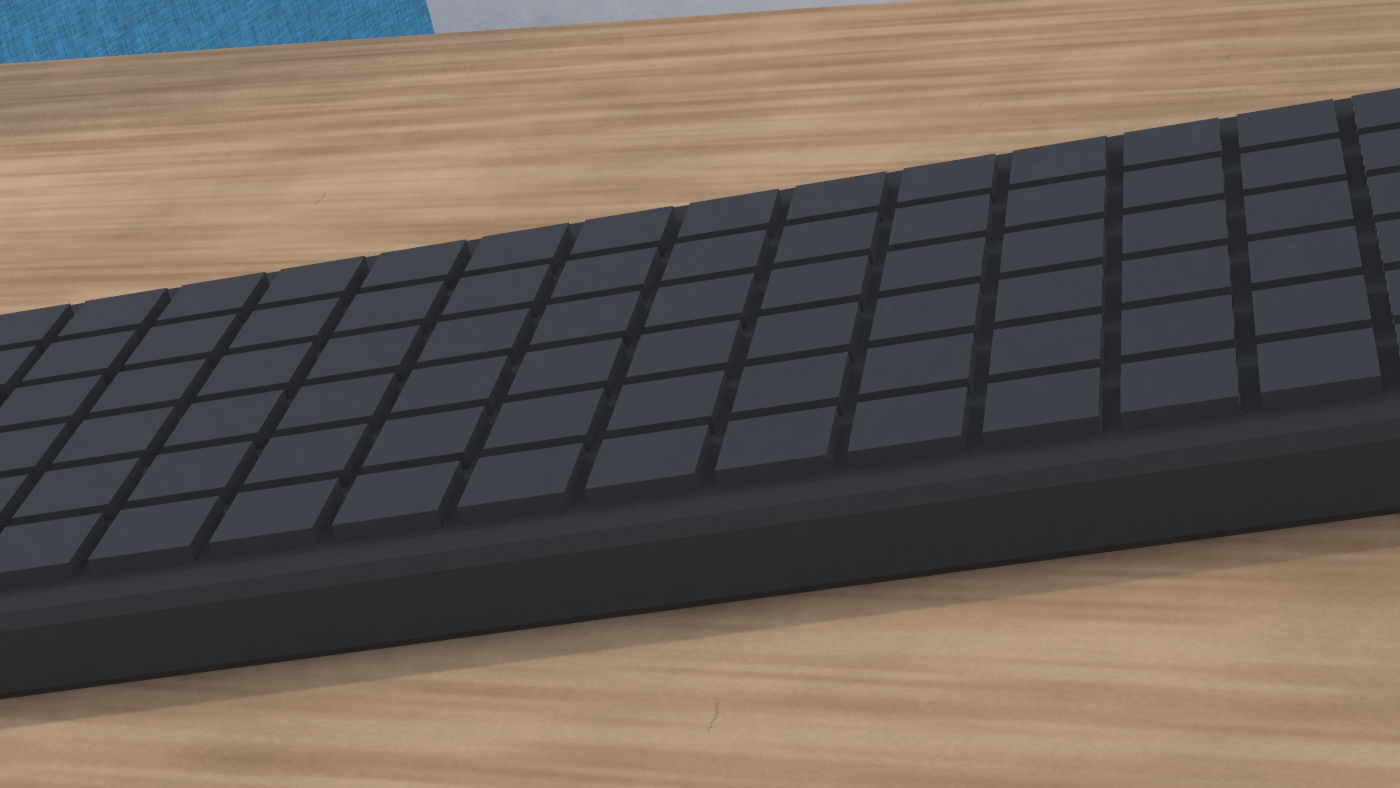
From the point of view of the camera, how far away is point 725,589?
41.9cm

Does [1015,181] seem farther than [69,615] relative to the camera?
Yes

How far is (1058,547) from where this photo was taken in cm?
40.9

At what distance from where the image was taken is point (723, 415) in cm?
44.6

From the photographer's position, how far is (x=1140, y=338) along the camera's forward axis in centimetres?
43.1

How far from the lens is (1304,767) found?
13.84 inches

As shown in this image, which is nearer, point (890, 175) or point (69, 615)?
point (69, 615)

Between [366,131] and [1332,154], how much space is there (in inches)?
10.09

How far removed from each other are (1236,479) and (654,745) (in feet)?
0.280

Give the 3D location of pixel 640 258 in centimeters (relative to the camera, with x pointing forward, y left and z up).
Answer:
(50.6, 1.0, 2.3)

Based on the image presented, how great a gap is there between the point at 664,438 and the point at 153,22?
164.1cm

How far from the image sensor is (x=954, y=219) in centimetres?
49.0

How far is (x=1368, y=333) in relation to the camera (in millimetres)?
416

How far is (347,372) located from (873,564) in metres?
0.113

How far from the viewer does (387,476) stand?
17.53 inches

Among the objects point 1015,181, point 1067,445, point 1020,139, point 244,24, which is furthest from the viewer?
point 244,24

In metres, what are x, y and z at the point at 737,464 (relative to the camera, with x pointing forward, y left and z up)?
(0.422, -0.005, -0.010)

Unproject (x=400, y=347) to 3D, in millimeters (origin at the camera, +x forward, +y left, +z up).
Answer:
(492, 49, 8)

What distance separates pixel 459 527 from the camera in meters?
0.431

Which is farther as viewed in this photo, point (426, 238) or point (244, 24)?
point (244, 24)

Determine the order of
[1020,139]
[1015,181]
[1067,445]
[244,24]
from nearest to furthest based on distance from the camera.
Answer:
[1067,445] → [1015,181] → [1020,139] → [244,24]

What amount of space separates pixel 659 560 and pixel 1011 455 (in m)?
0.051

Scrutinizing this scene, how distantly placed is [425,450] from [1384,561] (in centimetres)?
14.4
